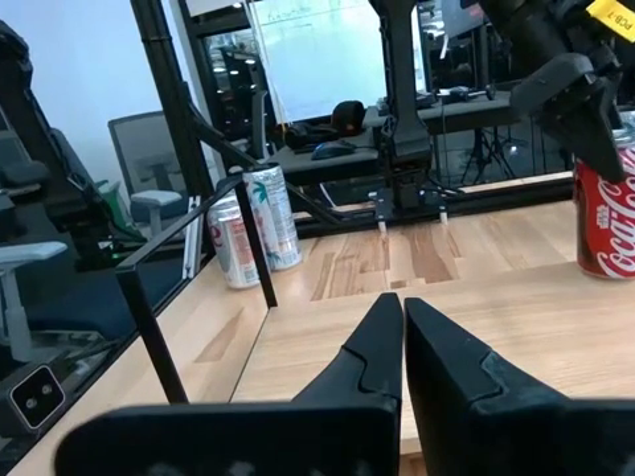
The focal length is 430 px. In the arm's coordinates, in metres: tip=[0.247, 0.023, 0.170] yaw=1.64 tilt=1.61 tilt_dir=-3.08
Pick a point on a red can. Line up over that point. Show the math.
Red can: pixel (619, 206)
Going straight down, the gripper lands: below the image
Error right in the image ~ 0.191 m
Error up in the image ~ 0.253 m
Image right, in the arm's axes = (cos(yaw), sin(yaw)) = (cos(1.64), sin(1.64)) = (-0.069, 0.998)
Image up, in the arm's axes = (-sin(yaw), cos(yaw)) = (-0.998, -0.069)
Move = error right * image right + error up * image up = 0.191 * (-0.069, 0.998) + 0.253 * (-0.998, -0.069) = (-0.266, 0.173) m
Goal = tip + move = (0.247, 0.023) + (-0.266, 0.173) = (-0.019, 0.196) m
Distance to move = sqrt((-0.266)**2 + 0.173**2) = 0.317 m
Lined up before moving (within 0.02 m)? 0.317 >= 0.02, so no
